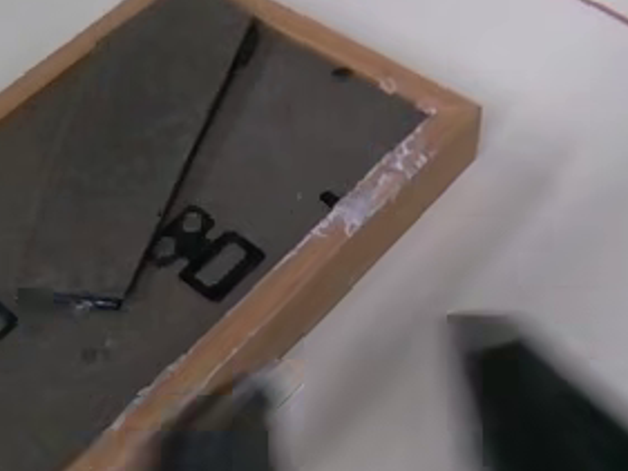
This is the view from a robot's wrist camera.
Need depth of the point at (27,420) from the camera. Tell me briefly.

191mm from the camera.

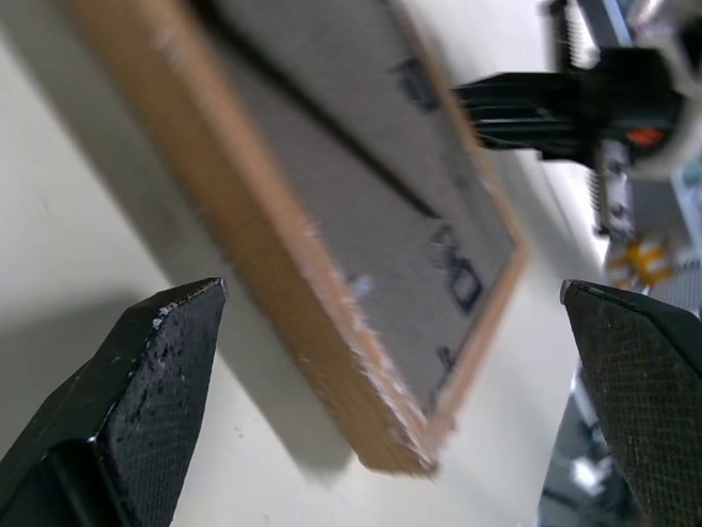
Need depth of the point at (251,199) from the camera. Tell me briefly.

103mm from the camera.

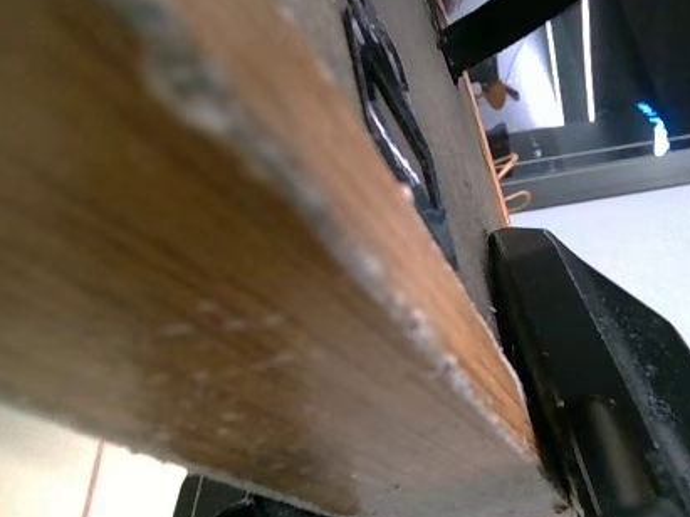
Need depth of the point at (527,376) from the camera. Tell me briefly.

66mm from the camera.

